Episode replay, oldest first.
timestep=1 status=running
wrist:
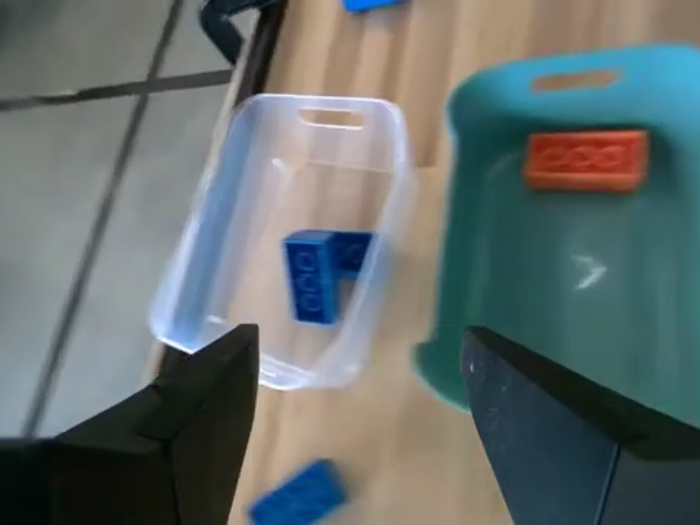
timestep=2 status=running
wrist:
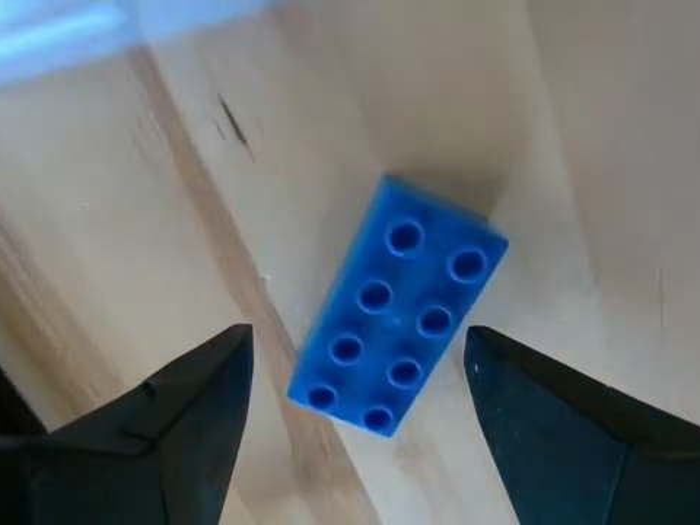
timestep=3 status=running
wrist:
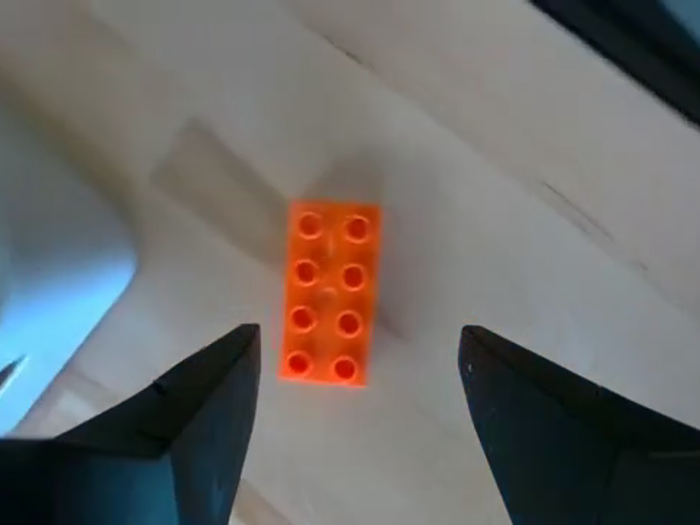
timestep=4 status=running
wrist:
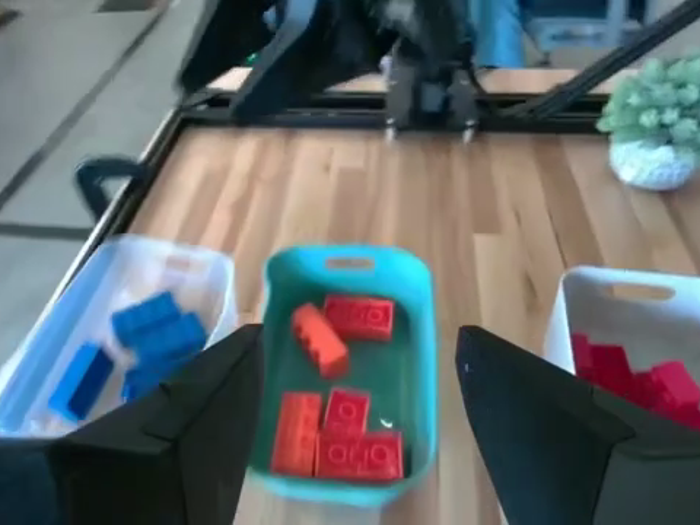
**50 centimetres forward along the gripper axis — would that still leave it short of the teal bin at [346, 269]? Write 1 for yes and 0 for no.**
0

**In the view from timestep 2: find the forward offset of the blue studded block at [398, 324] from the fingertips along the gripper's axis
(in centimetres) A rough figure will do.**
1

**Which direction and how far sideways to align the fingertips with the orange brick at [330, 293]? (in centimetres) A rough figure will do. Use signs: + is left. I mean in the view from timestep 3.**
1

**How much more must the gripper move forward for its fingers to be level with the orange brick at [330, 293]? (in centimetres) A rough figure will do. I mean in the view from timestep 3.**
5

